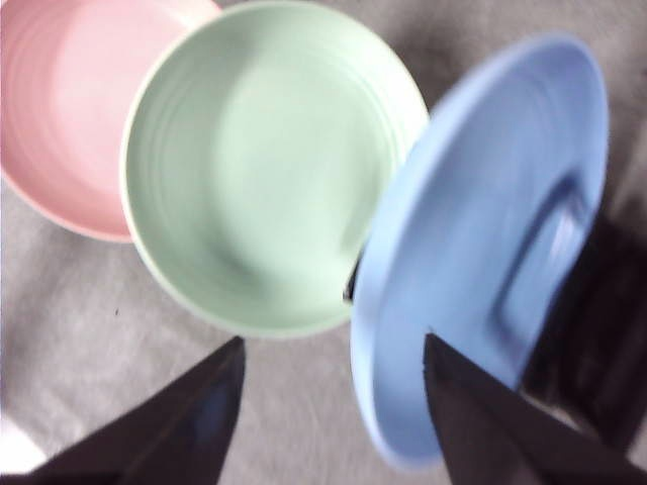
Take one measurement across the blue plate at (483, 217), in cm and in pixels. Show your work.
Actual span ~ 16.8 cm
Opposite edges: (377, 447), (568, 37)
Apparent span = sqrt((568 - 377)**2 + (447 - 37)**2) = 452 px
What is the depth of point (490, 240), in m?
0.234
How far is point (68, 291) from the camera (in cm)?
45.1
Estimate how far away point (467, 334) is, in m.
0.248
